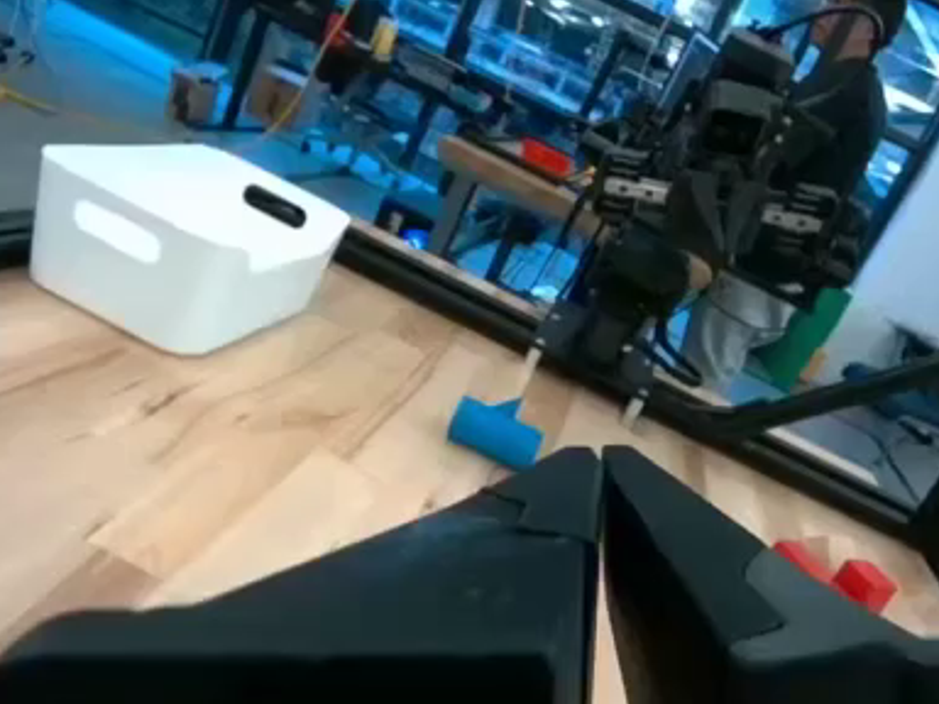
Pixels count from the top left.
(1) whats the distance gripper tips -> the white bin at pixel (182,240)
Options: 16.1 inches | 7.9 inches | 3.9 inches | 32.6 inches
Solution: 16.1 inches
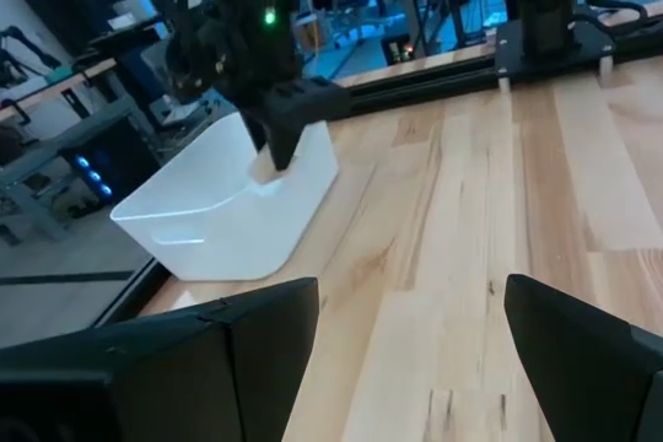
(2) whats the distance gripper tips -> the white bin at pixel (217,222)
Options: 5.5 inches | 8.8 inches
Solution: 8.8 inches
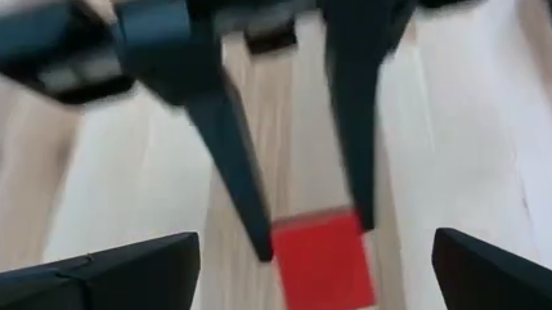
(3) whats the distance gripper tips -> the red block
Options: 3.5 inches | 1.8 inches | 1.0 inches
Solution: 1.0 inches
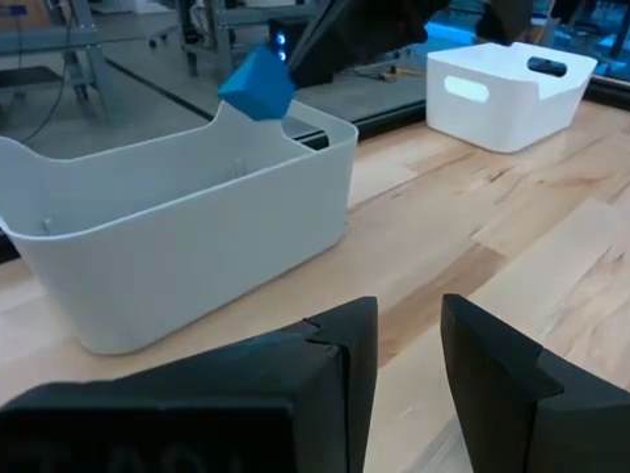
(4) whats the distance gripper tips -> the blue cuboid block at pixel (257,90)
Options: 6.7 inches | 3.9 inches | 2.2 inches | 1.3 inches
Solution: 6.7 inches
